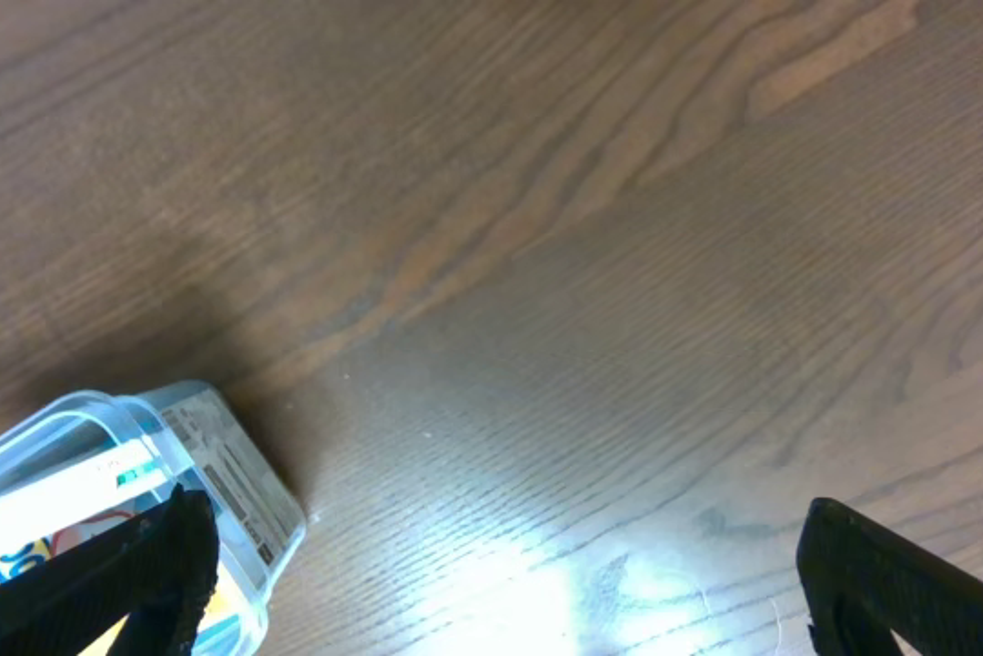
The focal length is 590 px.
To center the gripper on the container at x=88, y=463, go left or right?
Answer: left
After a 9cm push forward along its pointing axis, is the end effector still shy of the container at x=88, y=463? Answer yes or no.
Answer: Yes.
